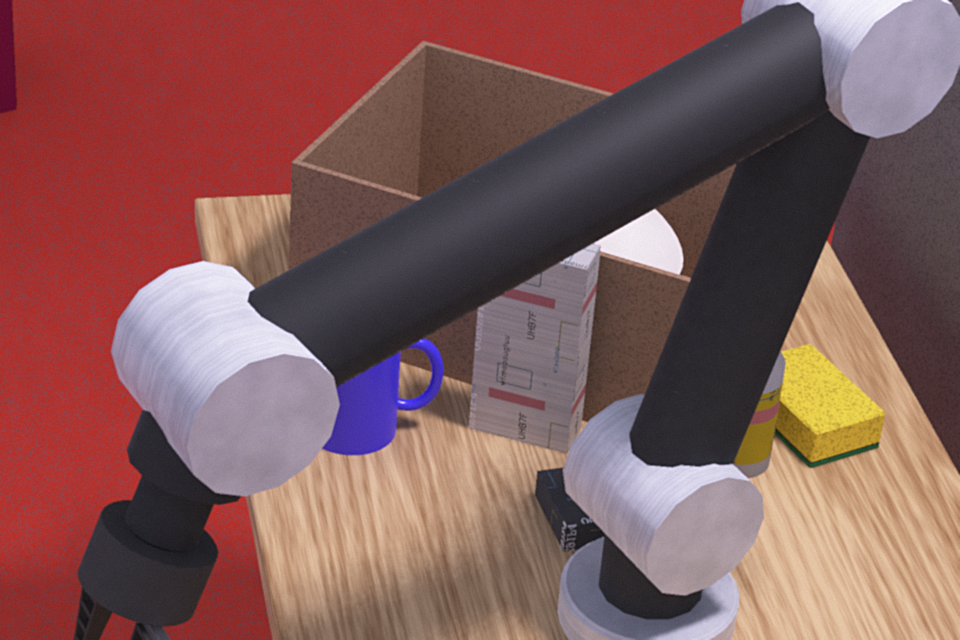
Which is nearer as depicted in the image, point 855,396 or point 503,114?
point 855,396

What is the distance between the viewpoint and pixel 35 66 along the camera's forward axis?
13.352ft

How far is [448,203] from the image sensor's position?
63.03 inches

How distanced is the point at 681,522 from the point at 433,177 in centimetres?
69.5

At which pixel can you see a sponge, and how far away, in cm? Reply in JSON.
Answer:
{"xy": [824, 411], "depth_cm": 211.2}

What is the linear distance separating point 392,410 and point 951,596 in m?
0.482

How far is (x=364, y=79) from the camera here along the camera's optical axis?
410.5cm

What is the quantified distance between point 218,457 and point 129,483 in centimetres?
167.7

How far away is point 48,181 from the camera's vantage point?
3778mm

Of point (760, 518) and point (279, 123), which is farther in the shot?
point (279, 123)

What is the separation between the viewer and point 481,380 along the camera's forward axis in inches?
82.39

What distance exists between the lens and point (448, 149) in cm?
238.1

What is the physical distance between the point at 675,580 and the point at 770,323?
0.211 m

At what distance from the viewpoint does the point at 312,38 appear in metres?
4.212

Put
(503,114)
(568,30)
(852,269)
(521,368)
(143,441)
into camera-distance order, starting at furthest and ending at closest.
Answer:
(568,30), (852,269), (503,114), (521,368), (143,441)

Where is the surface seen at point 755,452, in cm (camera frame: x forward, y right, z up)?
(207.8, 23.0, -11.1)

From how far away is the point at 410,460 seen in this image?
2.083 m

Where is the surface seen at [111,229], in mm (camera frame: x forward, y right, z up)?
(3678, -545, 134)
